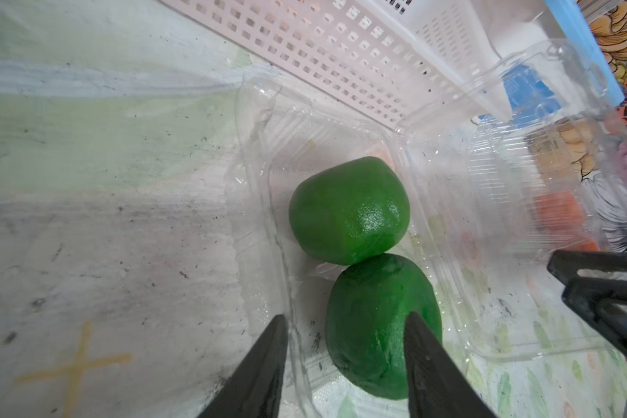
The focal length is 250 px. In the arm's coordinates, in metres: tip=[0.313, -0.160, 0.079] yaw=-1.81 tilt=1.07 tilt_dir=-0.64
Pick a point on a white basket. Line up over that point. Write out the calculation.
White basket: pixel (380, 36)
Going straight down, the gripper lands at: (276, 327)
Gap right in the picture ≈ 0.020 m
Gap up in the picture ≈ 0.167 m
Picture right, in the arm's axes = (cos(yaw), sin(yaw)) = (cos(-1.81), sin(-1.81)) = (-0.237, -0.972)
Picture up, in the arm's axes = (-sin(yaw), cos(yaw)) = (0.972, -0.237)
Move = gap right × picture right + gap up × picture up = 0.020 × (-0.237, -0.972) + 0.167 × (0.972, -0.237) = (0.158, -0.059) m
Target = tip + move = (0.313, -0.160) + (0.158, -0.059) = (0.471, -0.219) m
Length of the move = √(0.158² + (-0.059)²) = 0.169 m
Already lined up (within 0.02 m)? 0.169 ≥ 0.02, so no
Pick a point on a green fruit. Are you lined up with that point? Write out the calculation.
Green fruit: pixel (382, 288)
Going straight down, the gripper lands at: (276, 327)
Gap right in the picture ≈ 0.036 m
Gap up in the picture ≈ 0.017 m
Picture right, in the arm's axes = (cos(yaw), sin(yaw)) = (cos(-1.81), sin(-1.81)) = (-0.237, -0.972)
Picture up, in the arm's axes = (-sin(yaw), cos(yaw)) = (0.972, -0.237)
Move = gap right × picture right + gap up × picture up = 0.036 × (-0.237, -0.972) + 0.017 × (0.972, -0.237) = (0.008, -0.039) m
Target = tip + move = (0.313, -0.160) + (0.008, -0.039) = (0.321, -0.199) m
Length of the move = √(0.008² + (-0.039)²) = 0.040 m
Lined up (within 0.02 m)? 0.040 ≥ 0.02, so no
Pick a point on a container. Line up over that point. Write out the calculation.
Container: pixel (502, 199)
Going straight down, the gripper lands at: (276, 327)
Gap right in the picture ≈ 0.371 m
Gap up in the picture ≈ 0.174 m
Picture right, in the arm's axes = (cos(yaw), sin(yaw)) = (cos(-1.81), sin(-1.81)) = (-0.237, -0.972)
Picture up, in the arm's axes = (-sin(yaw), cos(yaw)) = (0.972, -0.237)
Move = gap right × picture right + gap up × picture up = 0.371 × (-0.237, -0.972) + 0.174 × (0.972, -0.237) = (0.081, -0.402) m
Target = tip + move = (0.313, -0.160) + (0.081, -0.402) = (0.394, -0.562) m
Length of the move = √(0.081² + (-0.402)²) = 0.410 m
Already lined up (within 0.02 m)? 0.410 ≥ 0.02, so no
